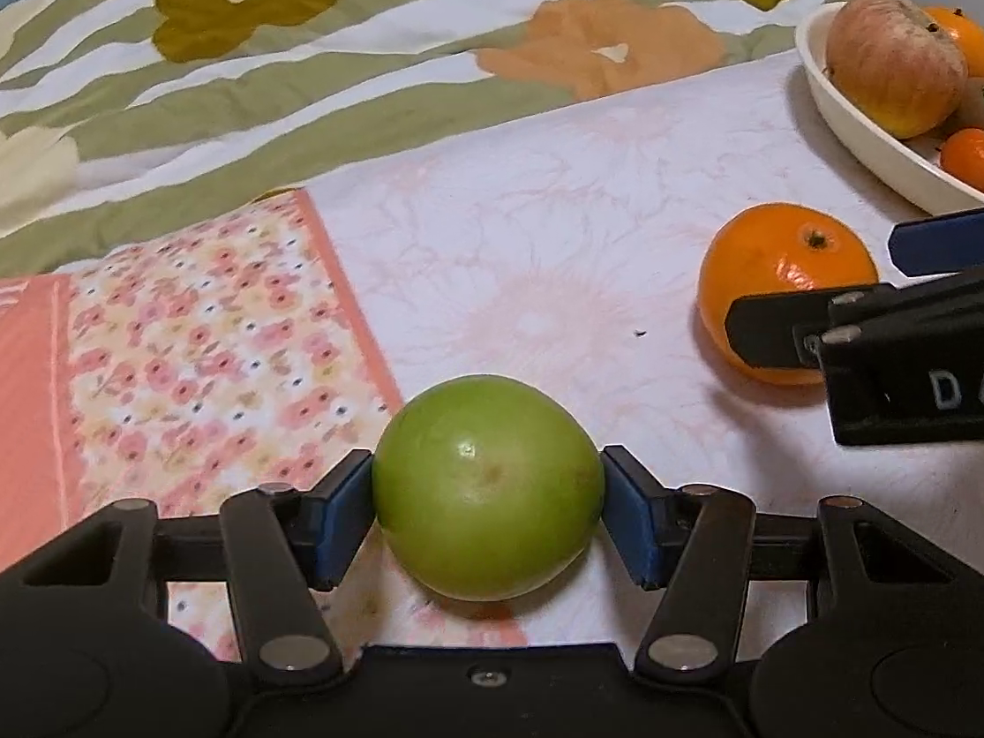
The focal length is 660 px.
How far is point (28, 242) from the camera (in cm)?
51.7
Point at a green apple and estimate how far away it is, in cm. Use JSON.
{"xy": [487, 479], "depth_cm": 12.2}
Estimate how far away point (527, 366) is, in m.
0.201
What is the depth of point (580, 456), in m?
0.132
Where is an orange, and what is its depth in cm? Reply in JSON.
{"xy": [972, 153], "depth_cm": 22.2}
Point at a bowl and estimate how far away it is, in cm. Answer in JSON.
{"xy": [908, 169], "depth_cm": 22.0}
